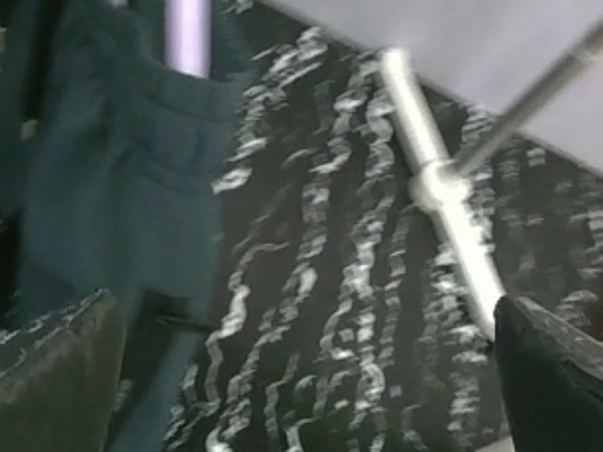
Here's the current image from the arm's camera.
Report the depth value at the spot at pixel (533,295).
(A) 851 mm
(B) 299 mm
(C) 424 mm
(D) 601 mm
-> A
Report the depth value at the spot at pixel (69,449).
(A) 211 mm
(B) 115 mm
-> B
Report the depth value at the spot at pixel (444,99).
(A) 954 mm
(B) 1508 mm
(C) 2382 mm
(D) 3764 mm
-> A
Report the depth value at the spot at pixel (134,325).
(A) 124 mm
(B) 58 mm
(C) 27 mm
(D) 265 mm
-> D
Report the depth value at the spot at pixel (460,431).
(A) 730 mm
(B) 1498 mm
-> A
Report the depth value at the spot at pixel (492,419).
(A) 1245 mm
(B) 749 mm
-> B
